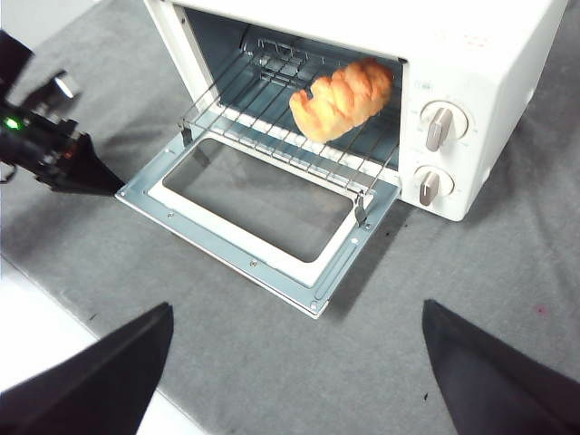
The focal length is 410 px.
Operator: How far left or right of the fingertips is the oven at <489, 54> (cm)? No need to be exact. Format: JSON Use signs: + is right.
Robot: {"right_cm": 13}
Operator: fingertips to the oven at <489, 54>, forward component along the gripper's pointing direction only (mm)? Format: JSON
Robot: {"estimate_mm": 189}
